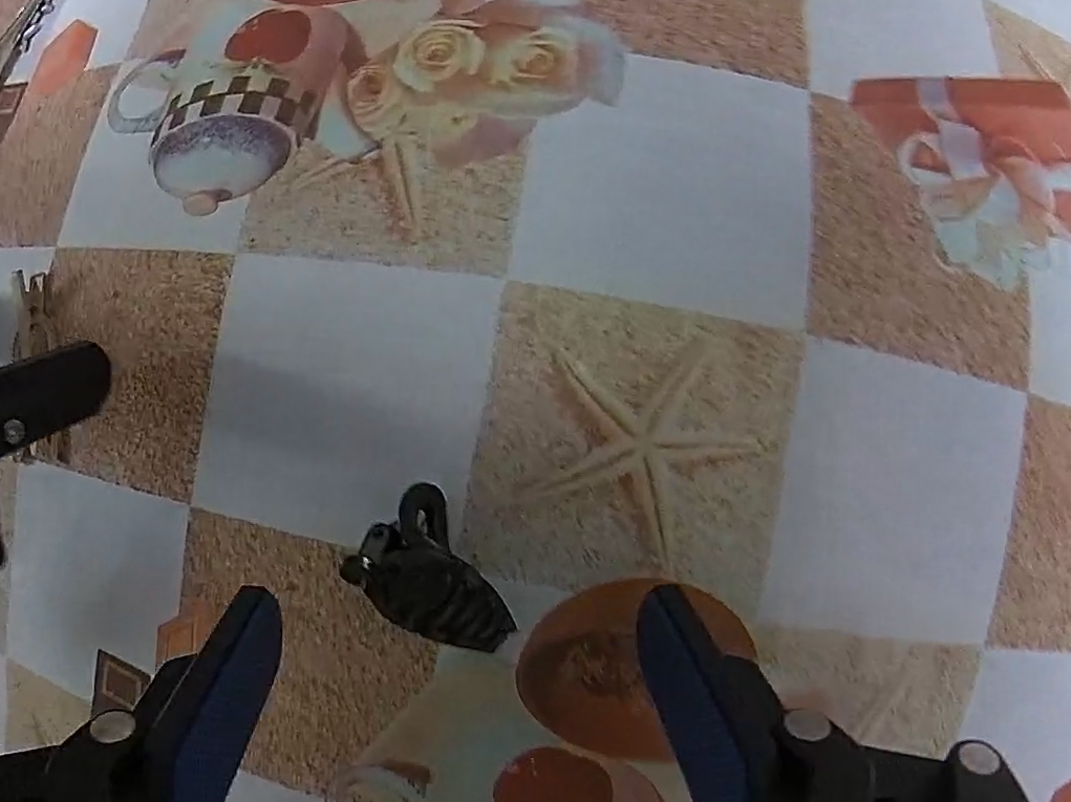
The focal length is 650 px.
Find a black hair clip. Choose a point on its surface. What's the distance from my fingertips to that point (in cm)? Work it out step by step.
Where the fingertips would meet: pixel (463, 612), depth ≈ 12.9 cm
Black hair clip: pixel (407, 567), depth ≈ 11.9 cm
Forward = object depth − fingertip depth = 11.9 − 12.9 = -1.0 cm
Right of the fingertips ≈ -1.1 cm
Down from the fingertips ≈ -1.1 cm
Straight-line distance = √(forward² + right² + down²) = √((-1.0)² + (-1.1)² + (-1.1)²) = 1.8 cm
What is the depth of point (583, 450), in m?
0.132
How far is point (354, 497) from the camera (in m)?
0.141
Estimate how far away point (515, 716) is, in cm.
13.2
